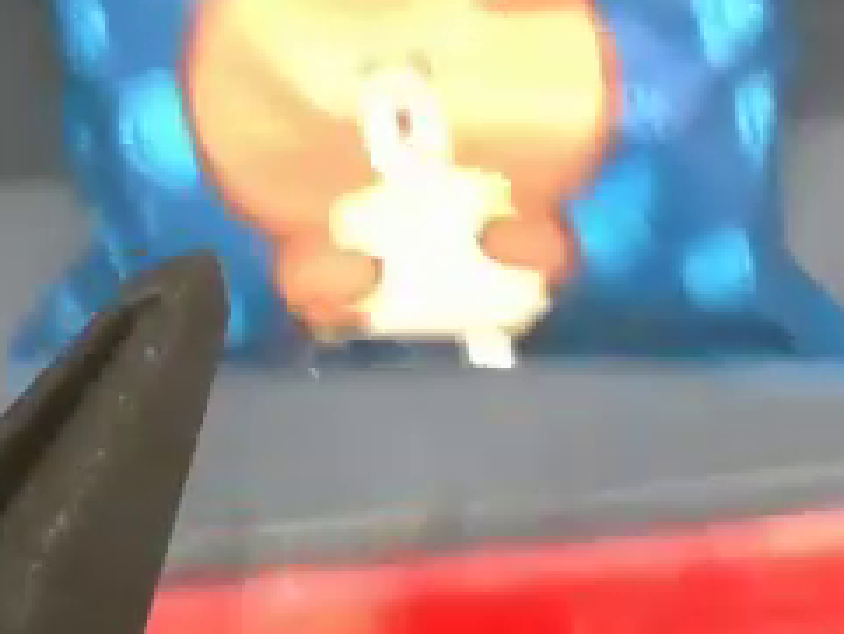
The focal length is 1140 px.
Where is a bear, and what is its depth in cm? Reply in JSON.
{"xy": [404, 57], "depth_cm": 23.2}
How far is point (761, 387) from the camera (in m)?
0.290
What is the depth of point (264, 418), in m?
0.278
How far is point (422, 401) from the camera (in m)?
0.283
